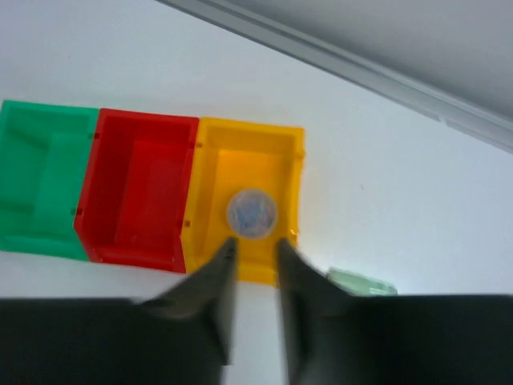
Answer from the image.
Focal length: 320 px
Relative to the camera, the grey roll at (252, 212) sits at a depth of 14.4 in.
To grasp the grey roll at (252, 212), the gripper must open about 2.3 in.
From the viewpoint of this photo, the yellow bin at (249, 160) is 16.5 in away.
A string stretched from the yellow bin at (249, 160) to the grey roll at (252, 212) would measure 3.3 in.
